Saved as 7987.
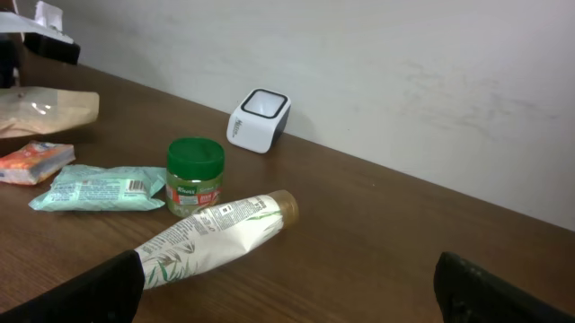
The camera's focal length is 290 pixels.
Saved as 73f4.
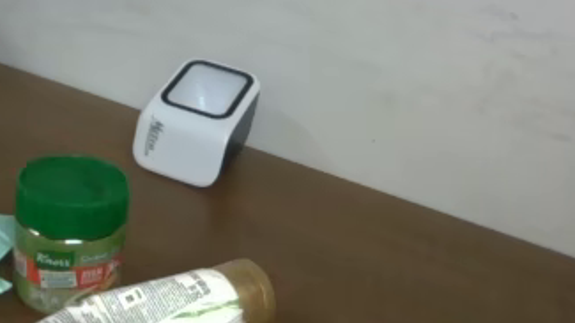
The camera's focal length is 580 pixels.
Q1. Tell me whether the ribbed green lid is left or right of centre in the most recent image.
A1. Left

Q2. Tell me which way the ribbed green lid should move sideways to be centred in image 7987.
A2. Right

